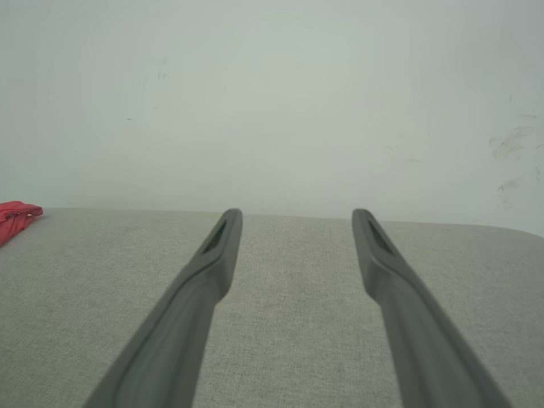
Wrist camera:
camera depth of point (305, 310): 28 cm
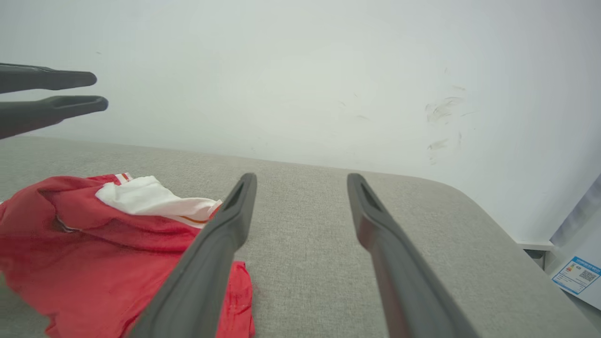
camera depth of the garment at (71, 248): 20 cm
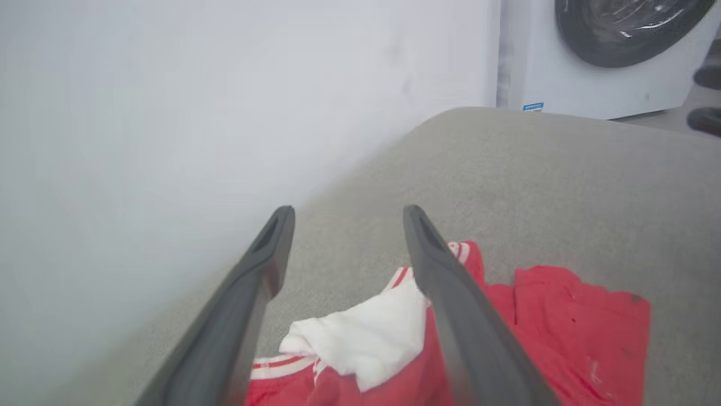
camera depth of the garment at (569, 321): 19 cm
